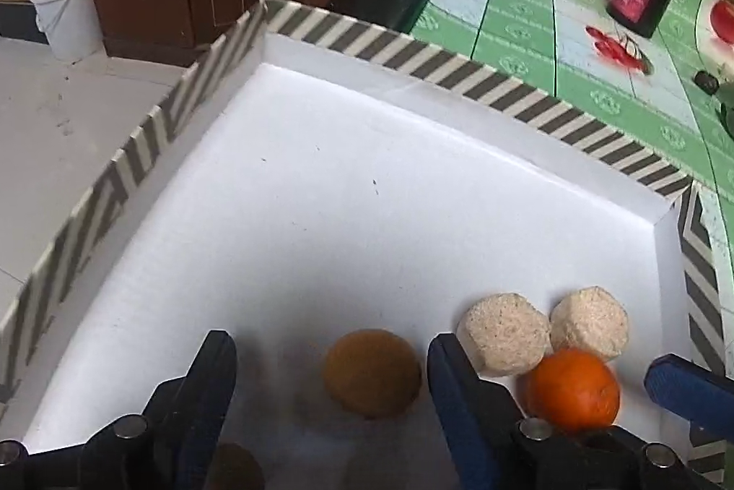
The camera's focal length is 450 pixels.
If the picture were mirrored horizontally, on which side of the small brown round fruit seen at [369, 367] would the beige rough chunk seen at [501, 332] show up, right or left? Format: JSON
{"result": "left"}
From the camera's view, which side of the small brown round fruit seen at [369, 367] should you push, right or left, to slide it away from the beige rough chunk? Format: JSON
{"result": "right"}
